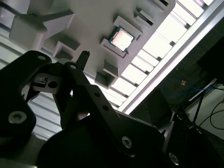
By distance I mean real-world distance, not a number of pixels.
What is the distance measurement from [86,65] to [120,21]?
118mm

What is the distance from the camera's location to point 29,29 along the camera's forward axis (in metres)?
0.13

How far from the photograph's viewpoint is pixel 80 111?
95 millimetres

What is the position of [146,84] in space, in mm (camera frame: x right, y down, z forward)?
(84, 4, 333)

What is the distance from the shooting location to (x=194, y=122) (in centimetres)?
107.7

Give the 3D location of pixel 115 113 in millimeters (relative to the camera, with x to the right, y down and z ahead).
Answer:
(2, 17, 79)

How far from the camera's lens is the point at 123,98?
357 mm

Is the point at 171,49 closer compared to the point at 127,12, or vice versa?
the point at 127,12

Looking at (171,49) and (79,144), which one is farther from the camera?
(171,49)

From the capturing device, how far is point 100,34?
0.27 metres

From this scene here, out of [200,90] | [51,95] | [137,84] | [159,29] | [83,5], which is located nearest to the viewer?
[83,5]

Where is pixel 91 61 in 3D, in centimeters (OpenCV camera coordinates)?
(-4.3, -4.8, 29.9)

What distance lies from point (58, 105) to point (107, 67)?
0.583 feet

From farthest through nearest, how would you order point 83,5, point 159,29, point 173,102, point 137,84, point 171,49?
point 173,102 → point 137,84 → point 171,49 → point 159,29 → point 83,5

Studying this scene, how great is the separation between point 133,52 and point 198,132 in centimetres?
20.9

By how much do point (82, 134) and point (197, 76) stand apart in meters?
1.44

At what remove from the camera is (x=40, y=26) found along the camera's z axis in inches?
5.43

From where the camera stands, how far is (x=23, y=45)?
0.468 feet

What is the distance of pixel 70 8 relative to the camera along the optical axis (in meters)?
0.25

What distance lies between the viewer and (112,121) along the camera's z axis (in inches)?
2.87

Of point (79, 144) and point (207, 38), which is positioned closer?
point (79, 144)

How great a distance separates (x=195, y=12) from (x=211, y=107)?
1321 millimetres

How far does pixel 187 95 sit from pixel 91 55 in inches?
52.78
